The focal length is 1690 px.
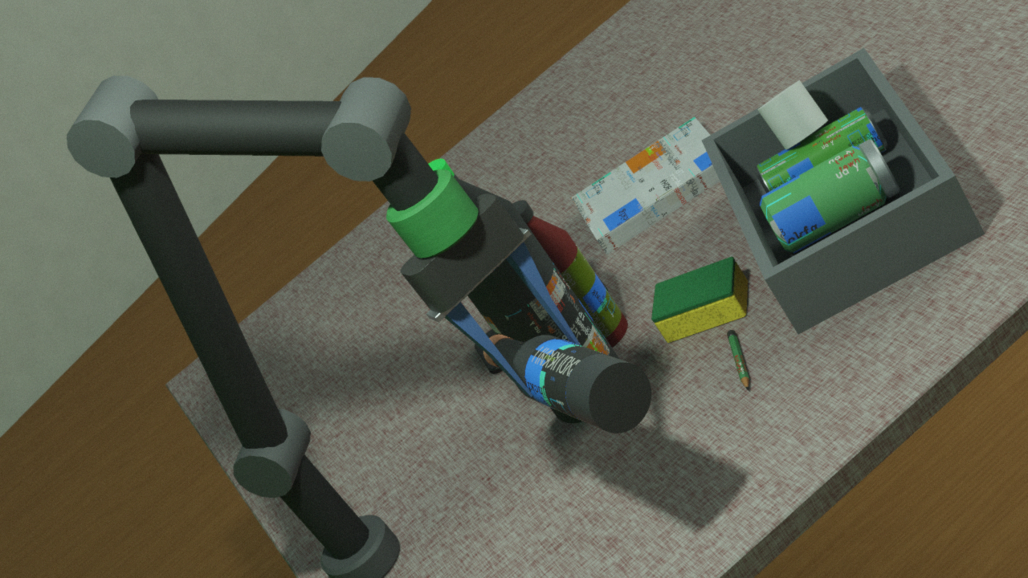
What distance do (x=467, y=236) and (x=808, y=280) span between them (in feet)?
1.22

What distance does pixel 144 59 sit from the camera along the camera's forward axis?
4442 millimetres

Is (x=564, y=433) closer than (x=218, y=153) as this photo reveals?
No

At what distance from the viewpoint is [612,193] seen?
1985 mm

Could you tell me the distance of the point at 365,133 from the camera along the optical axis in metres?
1.35

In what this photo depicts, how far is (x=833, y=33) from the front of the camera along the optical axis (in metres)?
2.04

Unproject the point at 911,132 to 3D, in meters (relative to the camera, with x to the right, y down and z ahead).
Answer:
(0.390, -0.154, 1.658)

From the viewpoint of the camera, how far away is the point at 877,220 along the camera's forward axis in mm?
1585

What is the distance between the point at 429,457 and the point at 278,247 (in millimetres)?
2516

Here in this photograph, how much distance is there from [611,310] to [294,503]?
0.39 m

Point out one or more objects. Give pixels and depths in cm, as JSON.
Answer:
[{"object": "cylinder", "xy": [793, 115], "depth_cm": 176.1}, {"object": "bottle", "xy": [578, 380], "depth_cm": 140.6}]

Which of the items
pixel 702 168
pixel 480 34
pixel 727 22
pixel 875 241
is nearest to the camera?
pixel 875 241

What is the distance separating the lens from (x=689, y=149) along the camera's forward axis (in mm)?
1966

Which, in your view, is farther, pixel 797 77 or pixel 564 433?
pixel 797 77

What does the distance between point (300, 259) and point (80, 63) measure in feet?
2.62

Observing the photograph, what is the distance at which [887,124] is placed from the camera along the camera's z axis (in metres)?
1.82

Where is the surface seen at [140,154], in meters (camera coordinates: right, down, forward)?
(-0.312, -0.112, 1.414)

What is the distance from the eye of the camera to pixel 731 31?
2.18 meters
